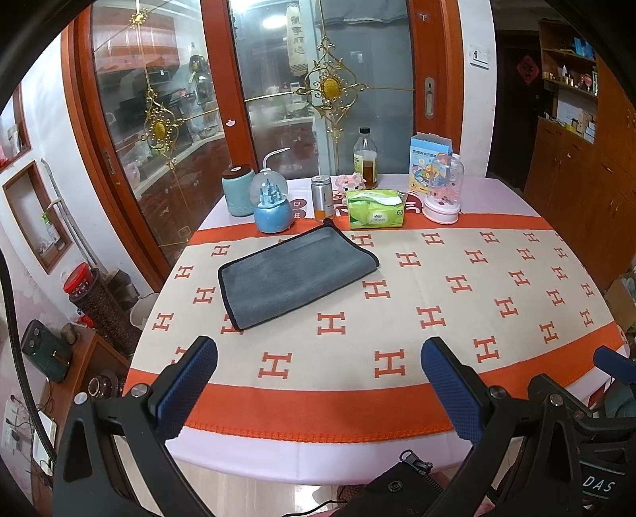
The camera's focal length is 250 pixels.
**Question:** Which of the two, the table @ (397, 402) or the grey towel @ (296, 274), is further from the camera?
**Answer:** grey towel

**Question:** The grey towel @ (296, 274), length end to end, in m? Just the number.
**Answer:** 0.297

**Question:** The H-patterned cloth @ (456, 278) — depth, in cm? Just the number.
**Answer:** 44.2

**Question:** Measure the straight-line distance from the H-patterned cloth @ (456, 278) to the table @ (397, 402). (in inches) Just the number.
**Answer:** 11.2

